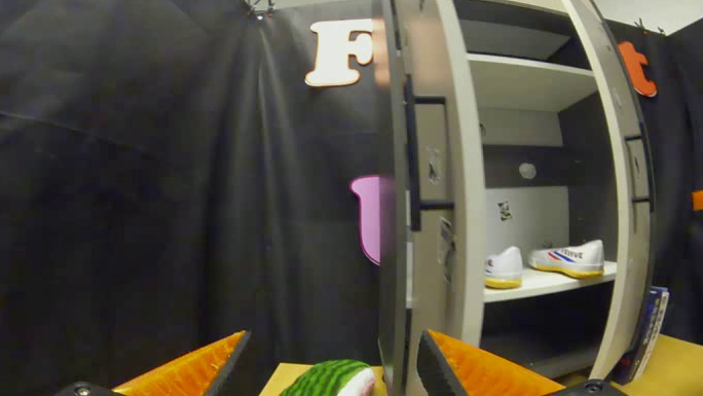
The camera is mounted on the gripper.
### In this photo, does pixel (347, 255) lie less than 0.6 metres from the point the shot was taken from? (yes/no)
No

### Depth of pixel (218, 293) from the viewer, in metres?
Roughly 0.721 metres

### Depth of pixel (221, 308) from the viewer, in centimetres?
Roughly 71.7 centimetres

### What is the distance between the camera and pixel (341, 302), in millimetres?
Roughly 914 millimetres

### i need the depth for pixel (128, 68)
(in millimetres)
Roughly 401 millimetres

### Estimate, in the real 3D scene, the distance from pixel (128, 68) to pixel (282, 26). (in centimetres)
Roughly 74.6 centimetres

